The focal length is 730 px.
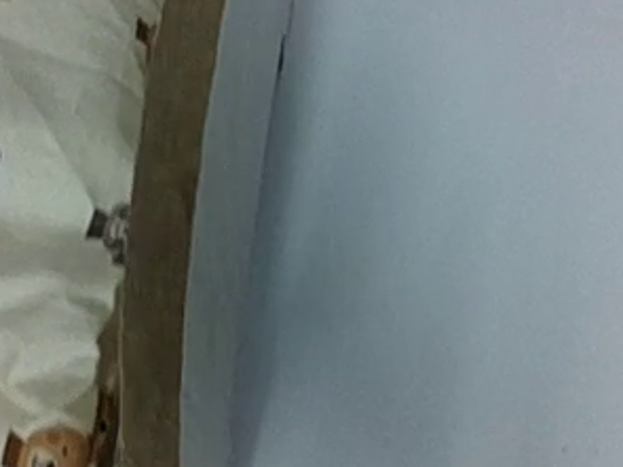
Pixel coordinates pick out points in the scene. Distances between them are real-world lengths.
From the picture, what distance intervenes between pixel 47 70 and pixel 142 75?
0.035m

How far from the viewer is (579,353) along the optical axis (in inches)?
16.01

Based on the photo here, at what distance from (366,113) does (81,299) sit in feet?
0.933

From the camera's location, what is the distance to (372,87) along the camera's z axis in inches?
18.65

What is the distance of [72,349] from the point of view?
0.709 ft

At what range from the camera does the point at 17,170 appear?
0.226 metres

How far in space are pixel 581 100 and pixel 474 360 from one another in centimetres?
21.3

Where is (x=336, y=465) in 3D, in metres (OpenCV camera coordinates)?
(0.013, 0.123, 0.371)

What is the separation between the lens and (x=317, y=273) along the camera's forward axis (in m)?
0.415

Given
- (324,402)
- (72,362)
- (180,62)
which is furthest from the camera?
(324,402)

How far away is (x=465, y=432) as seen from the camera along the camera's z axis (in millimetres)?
384

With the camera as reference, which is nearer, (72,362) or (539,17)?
(72,362)

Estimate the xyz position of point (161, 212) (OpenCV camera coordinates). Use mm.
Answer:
(-31, -4, 146)

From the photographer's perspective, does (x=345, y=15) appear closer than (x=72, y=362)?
No

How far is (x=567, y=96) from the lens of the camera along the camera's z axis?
488 millimetres

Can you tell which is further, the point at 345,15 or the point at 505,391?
the point at 345,15

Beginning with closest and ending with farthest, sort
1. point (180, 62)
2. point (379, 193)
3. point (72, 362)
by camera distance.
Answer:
point (180, 62)
point (72, 362)
point (379, 193)

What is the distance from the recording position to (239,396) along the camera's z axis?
0.382m

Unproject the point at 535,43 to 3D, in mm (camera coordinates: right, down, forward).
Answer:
(165, -140, 506)

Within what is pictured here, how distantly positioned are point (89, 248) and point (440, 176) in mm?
270

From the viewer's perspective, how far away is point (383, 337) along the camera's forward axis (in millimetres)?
403

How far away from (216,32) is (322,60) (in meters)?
0.339

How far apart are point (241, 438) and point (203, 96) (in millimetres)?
264
